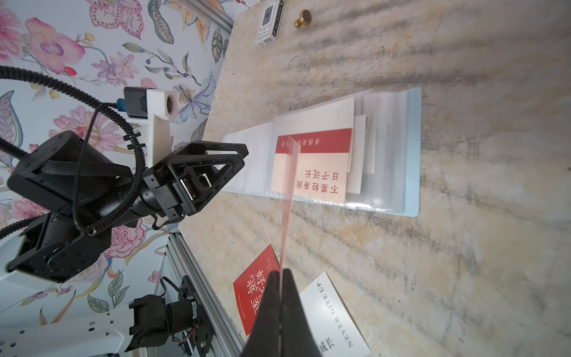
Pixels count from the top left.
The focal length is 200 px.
What depth would a depth sensor at the camera report for the open photo album at (412, 155)? Round it.
24 cm.

